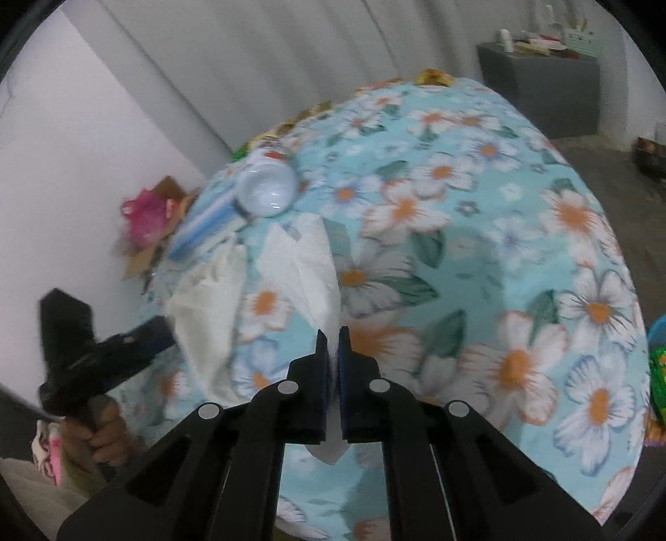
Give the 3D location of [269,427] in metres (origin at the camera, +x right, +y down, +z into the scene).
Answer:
(-0.017, 0.043, 0.061)

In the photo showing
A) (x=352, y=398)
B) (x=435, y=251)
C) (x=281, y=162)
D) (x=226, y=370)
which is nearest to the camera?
(x=352, y=398)

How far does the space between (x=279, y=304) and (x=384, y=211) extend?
0.112m

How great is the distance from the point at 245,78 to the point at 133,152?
24.63 inches

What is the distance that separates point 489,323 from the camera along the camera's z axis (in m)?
0.122

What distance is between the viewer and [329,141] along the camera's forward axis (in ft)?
1.036

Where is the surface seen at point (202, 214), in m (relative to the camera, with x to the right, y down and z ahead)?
(-0.174, -0.082, 0.311)

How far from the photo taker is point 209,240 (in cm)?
29.7

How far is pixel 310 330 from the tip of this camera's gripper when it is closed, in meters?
0.045

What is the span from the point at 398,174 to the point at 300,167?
0.480ft

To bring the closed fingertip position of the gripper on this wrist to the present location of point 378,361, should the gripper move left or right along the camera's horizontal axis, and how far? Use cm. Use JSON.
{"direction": "right", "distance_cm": 2.7}

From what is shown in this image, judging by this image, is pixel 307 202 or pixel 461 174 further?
pixel 307 202

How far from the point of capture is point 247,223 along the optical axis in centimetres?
29.7

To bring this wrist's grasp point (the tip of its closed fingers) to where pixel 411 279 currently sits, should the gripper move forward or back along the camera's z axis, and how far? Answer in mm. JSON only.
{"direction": "forward", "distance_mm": 31}

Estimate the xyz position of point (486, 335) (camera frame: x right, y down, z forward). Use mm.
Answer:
(86, 34, 120)

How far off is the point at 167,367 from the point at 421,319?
0.258 meters

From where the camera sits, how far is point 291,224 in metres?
0.253

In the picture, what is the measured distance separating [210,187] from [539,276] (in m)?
0.526

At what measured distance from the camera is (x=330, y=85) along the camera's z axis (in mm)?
844

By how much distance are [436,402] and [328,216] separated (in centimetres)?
17.7

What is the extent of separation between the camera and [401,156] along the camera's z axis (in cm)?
23.4

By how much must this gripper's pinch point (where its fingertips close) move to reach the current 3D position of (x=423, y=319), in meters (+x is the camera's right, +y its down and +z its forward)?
(0.053, -0.010, 0.013)

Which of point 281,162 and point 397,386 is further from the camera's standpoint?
point 281,162

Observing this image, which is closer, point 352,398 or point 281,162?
point 352,398

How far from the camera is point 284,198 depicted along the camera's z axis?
10.33 inches

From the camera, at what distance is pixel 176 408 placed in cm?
19.0

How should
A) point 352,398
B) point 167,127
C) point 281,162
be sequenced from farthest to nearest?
point 167,127
point 281,162
point 352,398
